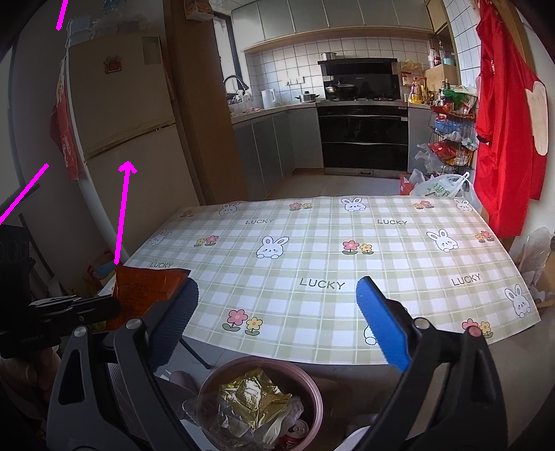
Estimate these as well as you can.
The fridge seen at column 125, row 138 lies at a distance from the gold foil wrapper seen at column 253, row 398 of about 928 mm.
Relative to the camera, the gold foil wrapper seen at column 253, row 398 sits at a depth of 328 mm.
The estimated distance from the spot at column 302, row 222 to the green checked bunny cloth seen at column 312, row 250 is 139 mm.
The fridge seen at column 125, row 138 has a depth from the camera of 627 mm.
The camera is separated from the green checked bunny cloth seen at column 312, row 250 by 523 mm.
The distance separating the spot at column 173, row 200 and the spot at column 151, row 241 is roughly 267 mm.
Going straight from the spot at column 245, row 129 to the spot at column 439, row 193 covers 1359 mm.
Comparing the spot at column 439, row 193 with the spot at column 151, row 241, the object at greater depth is the spot at column 439, row 193.
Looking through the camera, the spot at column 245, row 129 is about 1403 mm away.
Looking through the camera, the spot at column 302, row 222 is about 643 mm away.
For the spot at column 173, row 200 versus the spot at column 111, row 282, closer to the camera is the spot at column 111, row 282.
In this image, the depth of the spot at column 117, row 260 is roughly 946 mm.
